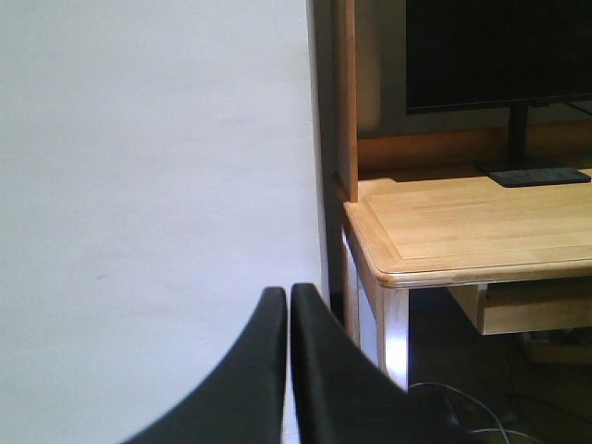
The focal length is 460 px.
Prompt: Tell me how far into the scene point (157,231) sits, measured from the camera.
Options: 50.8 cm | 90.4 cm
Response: 90.4 cm

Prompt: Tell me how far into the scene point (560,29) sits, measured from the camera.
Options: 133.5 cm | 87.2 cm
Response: 87.2 cm

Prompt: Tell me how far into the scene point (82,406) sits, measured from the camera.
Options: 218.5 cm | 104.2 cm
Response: 104.2 cm

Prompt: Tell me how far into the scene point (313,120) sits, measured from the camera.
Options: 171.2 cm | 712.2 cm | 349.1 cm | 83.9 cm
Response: 83.9 cm

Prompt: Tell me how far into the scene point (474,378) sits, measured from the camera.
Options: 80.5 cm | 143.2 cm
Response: 143.2 cm

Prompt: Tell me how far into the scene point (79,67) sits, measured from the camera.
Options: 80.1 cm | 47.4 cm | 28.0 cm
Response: 80.1 cm

